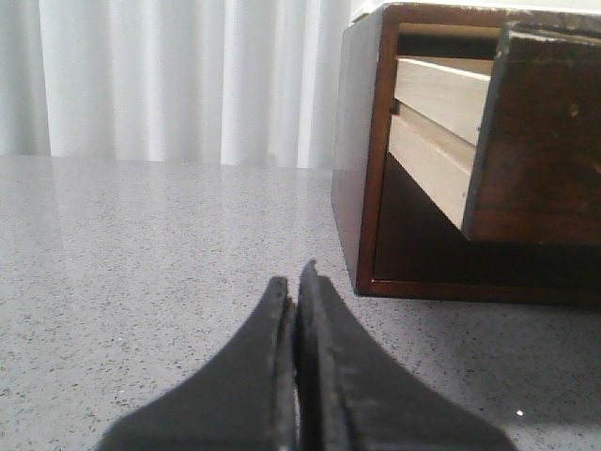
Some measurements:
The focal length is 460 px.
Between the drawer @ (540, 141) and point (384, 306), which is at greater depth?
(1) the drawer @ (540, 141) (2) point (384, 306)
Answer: 2
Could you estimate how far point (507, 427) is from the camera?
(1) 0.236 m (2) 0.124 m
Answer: 1
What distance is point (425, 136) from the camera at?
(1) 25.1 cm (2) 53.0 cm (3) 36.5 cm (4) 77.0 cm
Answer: 1
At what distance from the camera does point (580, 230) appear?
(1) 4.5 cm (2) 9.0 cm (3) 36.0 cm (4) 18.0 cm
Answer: 4
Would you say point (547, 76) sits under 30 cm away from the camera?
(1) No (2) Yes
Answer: 2
